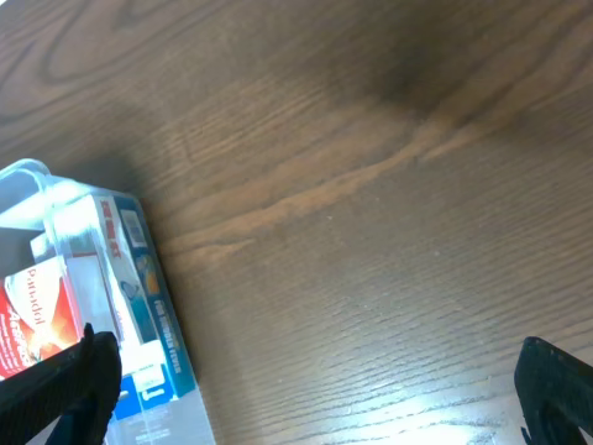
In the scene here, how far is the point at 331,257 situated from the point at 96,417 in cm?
22.0

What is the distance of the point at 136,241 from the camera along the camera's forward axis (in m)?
0.330

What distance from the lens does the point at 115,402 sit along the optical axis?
0.095 meters

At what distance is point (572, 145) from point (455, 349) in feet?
0.496

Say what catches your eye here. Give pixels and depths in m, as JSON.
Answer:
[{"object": "blue-and-white carton", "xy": [143, 308], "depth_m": 0.306}, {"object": "container", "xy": [0, 203], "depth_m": 0.306}]

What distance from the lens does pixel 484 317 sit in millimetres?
256

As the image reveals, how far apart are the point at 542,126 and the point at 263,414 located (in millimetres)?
285

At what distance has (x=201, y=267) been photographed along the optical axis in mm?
334

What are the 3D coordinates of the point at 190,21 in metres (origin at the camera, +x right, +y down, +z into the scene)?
(-0.091, -0.173, 0.348)

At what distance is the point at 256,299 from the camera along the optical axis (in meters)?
0.315

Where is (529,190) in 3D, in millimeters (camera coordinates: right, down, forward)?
(151, -20, 250)

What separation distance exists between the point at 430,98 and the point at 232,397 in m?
0.271

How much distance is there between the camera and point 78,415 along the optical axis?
0.082 m

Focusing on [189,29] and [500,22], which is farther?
[189,29]

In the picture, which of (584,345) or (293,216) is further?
(293,216)

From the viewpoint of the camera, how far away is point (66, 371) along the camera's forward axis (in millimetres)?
79

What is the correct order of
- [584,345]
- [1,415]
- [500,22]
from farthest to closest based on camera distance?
[500,22]
[584,345]
[1,415]

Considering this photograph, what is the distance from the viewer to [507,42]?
0.846ft
